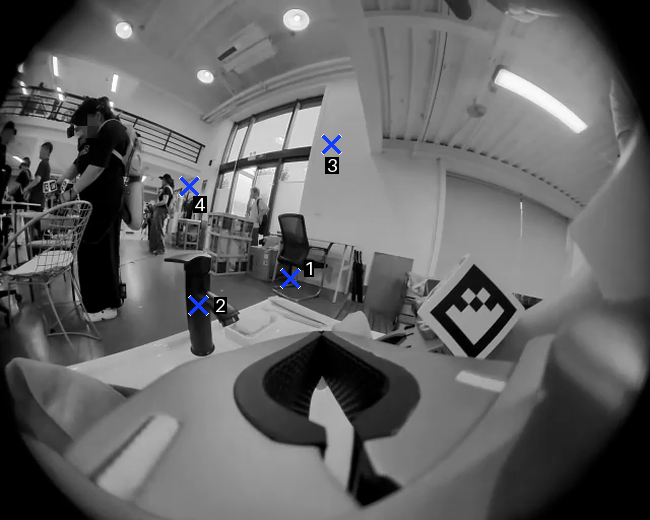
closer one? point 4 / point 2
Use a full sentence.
When point 4 and point 2 are compared by distance to the camera, the closer is point 2.
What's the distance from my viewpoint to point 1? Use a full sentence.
The z-distance from the camera to point 1 is 2.6 metres.
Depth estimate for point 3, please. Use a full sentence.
The camera sees point 3 at a depth of 2.5 metres.
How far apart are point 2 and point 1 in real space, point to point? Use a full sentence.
A string stretched from point 2 to point 1 would measure 2.4 metres.
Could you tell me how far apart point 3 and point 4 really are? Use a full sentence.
Measured in 3D, the distance from point 3 to point 4 is 4.9 metres.
